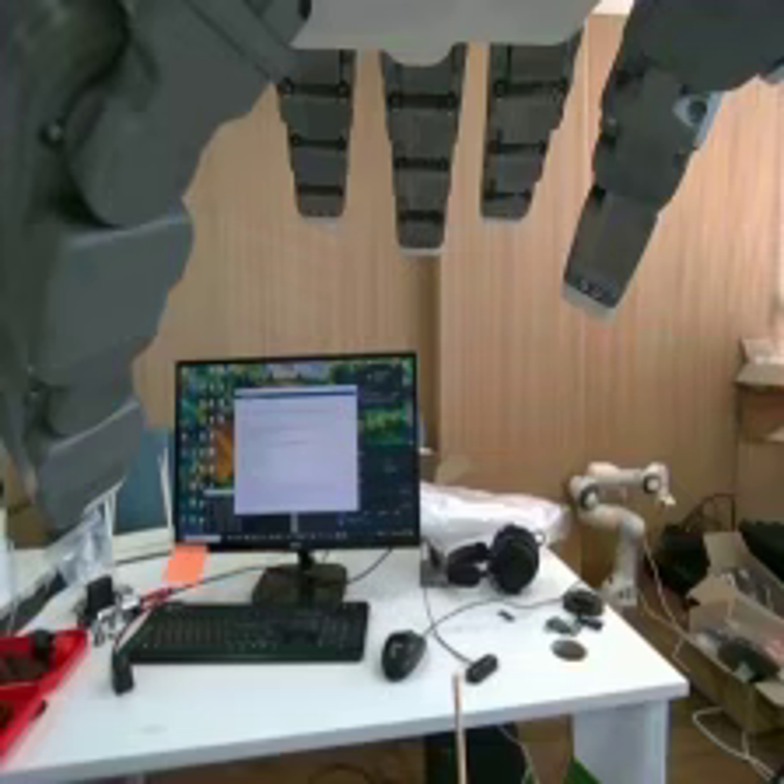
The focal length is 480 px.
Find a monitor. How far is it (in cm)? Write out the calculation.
Position in the image: (313, 453)
Endpoints: (176, 453), (414, 453)
Apparent size = 414 - 176 = 238 px
Physical size ≈ 53.2 cm
Depth = focal length * physical size / apparent size = 480 * 53.2 / 238 = 107.3 cm
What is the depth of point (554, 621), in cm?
93.7
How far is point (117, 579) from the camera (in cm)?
115.9
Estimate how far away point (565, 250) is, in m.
2.774
